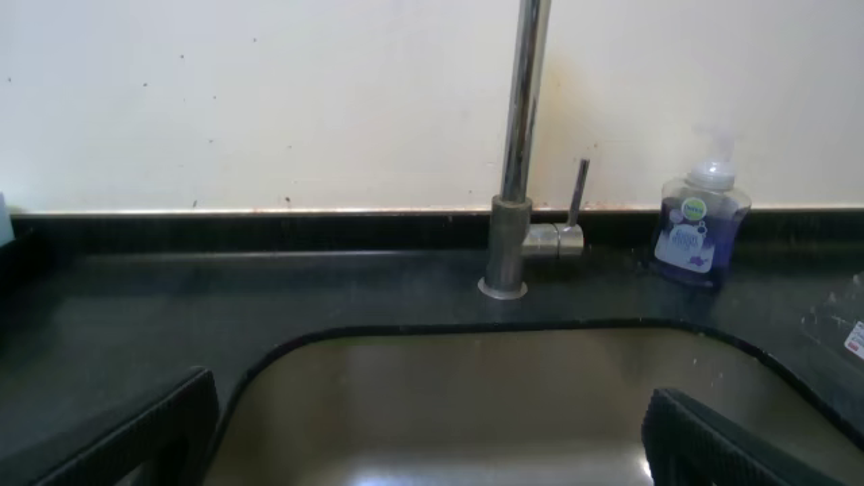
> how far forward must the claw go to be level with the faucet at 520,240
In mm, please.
263 millimeters
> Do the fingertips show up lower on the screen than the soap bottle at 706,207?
Yep
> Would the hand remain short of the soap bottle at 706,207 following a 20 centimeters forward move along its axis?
Yep
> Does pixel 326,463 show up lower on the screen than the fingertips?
Yep
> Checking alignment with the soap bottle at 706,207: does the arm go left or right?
Right
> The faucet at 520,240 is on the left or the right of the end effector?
Right
